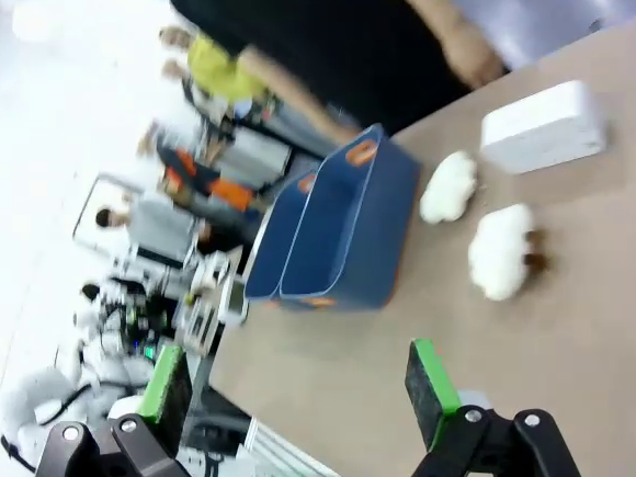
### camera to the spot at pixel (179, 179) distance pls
Approximately 375cm.

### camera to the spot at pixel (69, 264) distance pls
Approximately 406cm.

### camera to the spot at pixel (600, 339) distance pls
Approximately 27cm.

